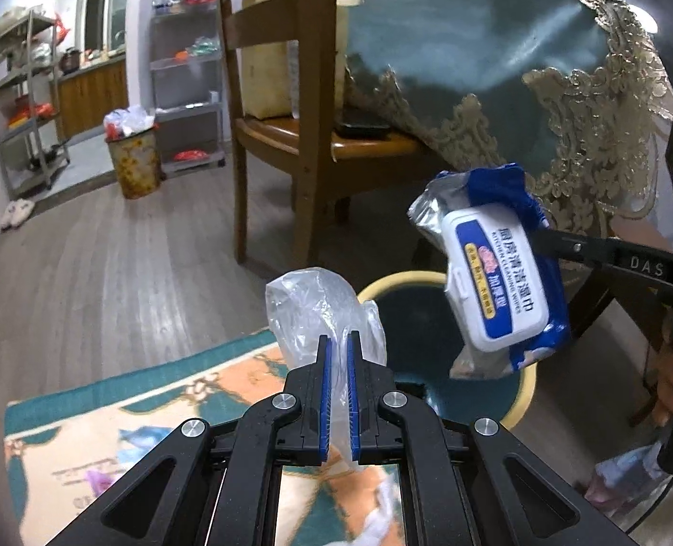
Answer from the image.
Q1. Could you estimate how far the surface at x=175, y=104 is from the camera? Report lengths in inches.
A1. 41.5 in

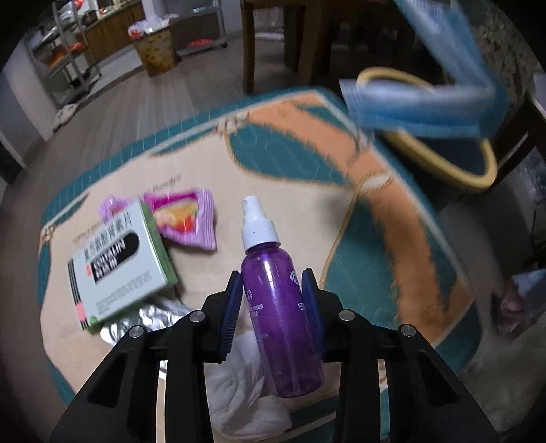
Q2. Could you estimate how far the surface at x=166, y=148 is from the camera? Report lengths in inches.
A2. 8.7 in

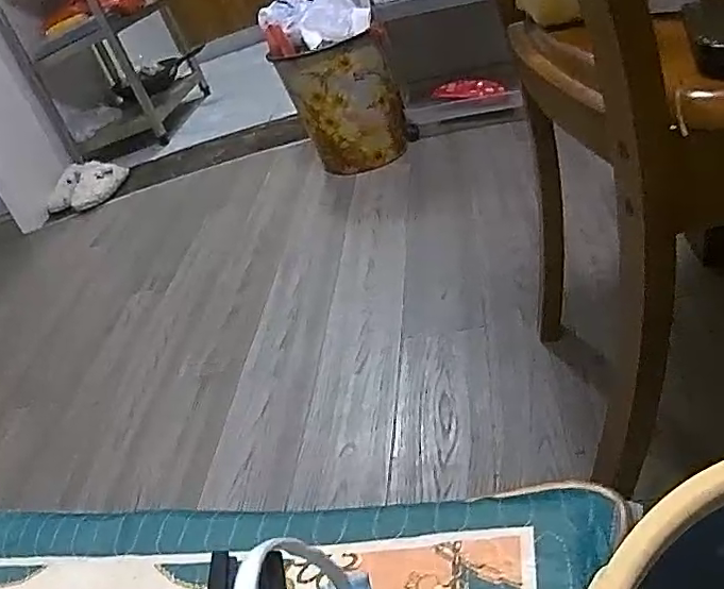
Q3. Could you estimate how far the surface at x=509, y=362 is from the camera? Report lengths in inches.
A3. 32.0 in

